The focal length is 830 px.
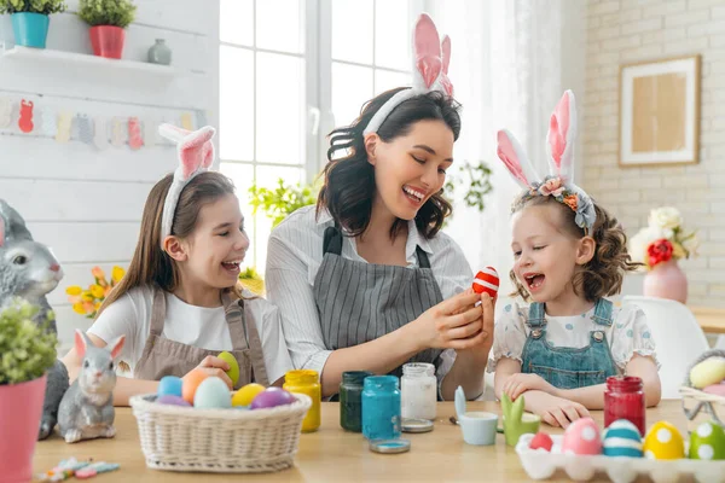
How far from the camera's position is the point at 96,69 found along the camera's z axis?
10.8 ft

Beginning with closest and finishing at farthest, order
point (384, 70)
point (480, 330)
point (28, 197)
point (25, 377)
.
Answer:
point (25, 377)
point (480, 330)
point (28, 197)
point (384, 70)

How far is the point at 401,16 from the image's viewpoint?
4.75m

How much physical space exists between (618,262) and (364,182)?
0.68 meters

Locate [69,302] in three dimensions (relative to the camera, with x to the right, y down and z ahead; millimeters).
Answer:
(-1140, 237, 3238)

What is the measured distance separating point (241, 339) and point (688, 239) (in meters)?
2.71

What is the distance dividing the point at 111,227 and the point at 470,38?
96.2 inches

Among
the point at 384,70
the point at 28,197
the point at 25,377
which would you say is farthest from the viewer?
the point at 384,70

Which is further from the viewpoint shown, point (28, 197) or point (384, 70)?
point (384, 70)

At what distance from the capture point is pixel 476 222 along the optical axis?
4.82 meters

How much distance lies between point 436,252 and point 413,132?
355 millimetres

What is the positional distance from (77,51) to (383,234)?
175 cm

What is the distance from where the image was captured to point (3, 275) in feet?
4.64

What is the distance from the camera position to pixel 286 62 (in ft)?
14.1

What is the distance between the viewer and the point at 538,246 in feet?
6.75

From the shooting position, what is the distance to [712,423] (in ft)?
4.10

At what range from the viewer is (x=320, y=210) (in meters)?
2.18

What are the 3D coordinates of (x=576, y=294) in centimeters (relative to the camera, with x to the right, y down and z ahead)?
(53, 13, 207)

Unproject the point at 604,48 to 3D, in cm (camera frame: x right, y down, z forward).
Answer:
(163, -130, 559)

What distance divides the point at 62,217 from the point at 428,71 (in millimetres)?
1800

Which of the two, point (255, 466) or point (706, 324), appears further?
point (706, 324)

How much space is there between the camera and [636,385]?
1418 mm

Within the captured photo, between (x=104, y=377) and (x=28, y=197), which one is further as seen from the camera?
(x=28, y=197)
